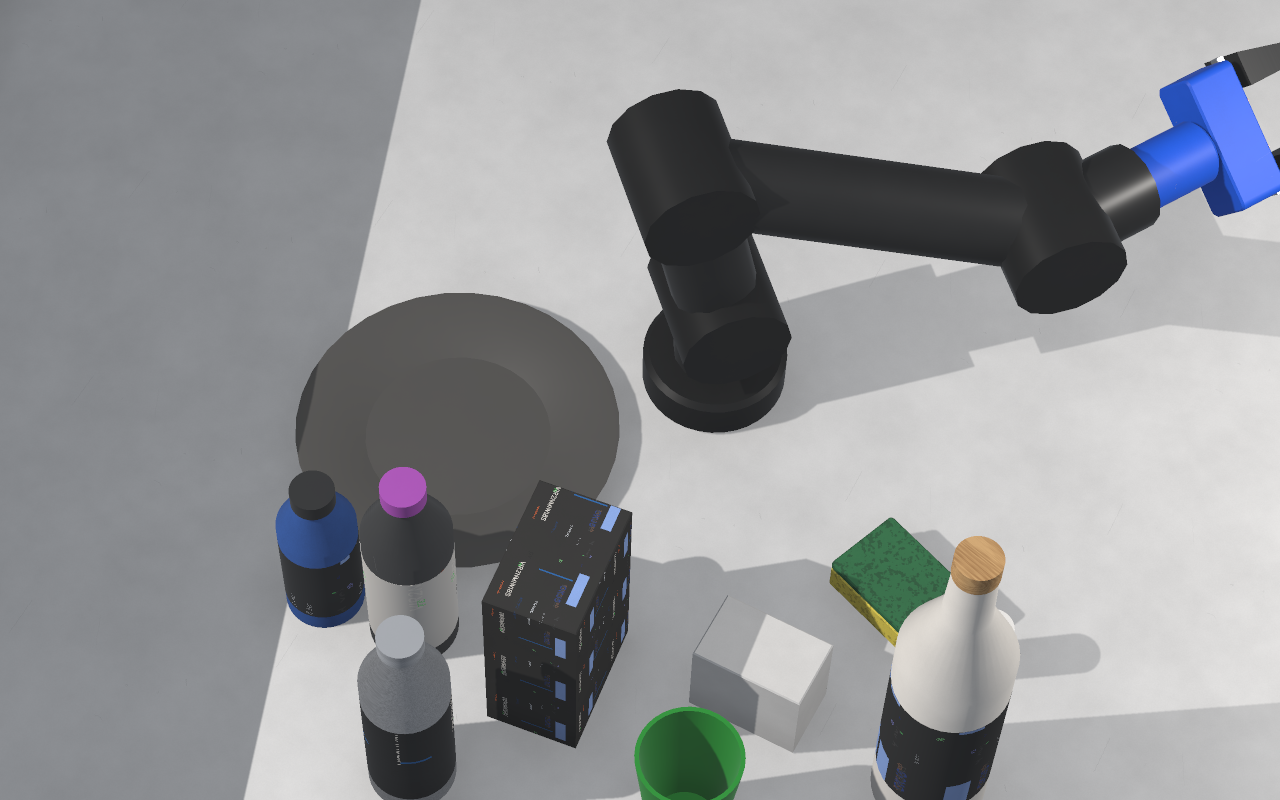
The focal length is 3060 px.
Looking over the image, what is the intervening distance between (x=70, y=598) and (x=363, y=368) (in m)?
0.265

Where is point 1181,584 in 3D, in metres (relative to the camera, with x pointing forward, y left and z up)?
(2.113, -0.374, -0.127)

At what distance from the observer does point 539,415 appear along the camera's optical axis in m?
2.171

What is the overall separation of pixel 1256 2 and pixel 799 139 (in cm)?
38.8

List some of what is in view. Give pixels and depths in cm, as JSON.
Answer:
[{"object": "plate", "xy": [461, 412], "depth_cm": 217.1}, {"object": "bottle", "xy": [407, 714], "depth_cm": 189.8}]

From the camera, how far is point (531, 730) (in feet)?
6.688

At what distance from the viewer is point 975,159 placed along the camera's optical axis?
2.305 m

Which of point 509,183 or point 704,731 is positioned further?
point 509,183

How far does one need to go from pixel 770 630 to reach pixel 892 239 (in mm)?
268

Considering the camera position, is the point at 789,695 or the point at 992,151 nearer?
the point at 789,695

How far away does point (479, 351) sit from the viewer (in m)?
2.197

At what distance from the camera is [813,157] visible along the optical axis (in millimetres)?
1975

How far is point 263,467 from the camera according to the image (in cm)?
214.8

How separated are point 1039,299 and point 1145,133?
1.194ft

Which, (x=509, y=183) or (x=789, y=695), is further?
(x=509, y=183)

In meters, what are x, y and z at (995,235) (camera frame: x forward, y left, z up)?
(1.985, -0.231, 0.107)

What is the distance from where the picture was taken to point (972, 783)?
1957mm

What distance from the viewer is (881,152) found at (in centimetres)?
230.7
